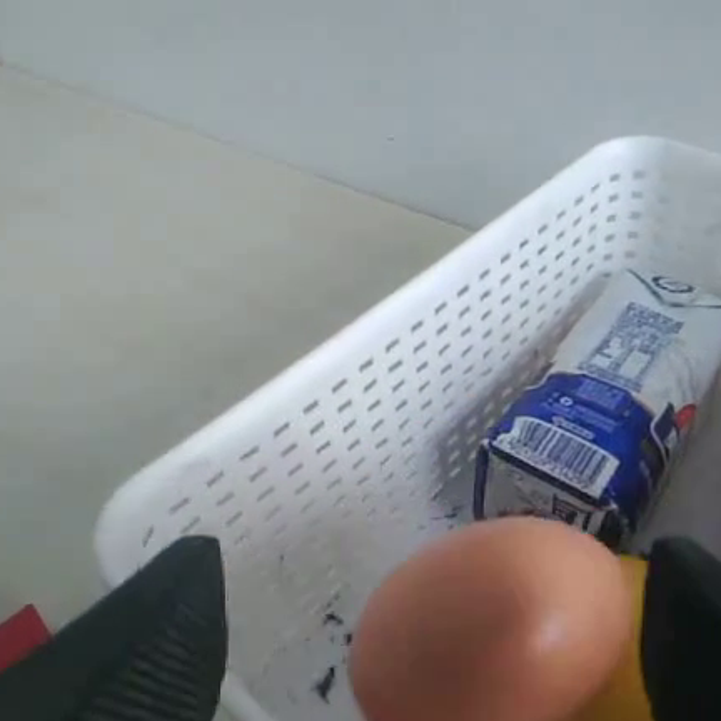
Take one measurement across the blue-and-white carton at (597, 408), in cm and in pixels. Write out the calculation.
True span ≈ 4.4 cm
Endpoints: (542, 379), (677, 450)
Apparent span = √((677 - 542)² + (450 - 379)²) = 153 px
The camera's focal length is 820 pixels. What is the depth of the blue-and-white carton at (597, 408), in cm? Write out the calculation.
Distance = focal length × true span / apparent span = 820 × 4.4 / 153 = 23.6 cm
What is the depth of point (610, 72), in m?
0.307
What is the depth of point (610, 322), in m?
0.261
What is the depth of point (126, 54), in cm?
47.8
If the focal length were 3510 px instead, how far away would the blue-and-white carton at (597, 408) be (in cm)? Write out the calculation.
Distance = focal length × true span / apparent span = 3510 × 4.4 / 153 = 100.9 cm
